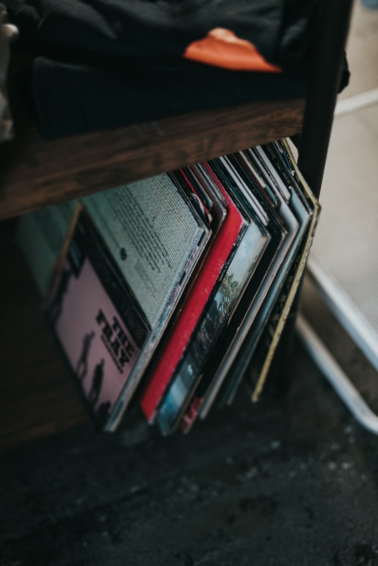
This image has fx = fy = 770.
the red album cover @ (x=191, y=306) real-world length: 31 cm
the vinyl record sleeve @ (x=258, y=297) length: 32 cm
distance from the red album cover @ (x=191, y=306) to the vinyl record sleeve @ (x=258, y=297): 9 cm
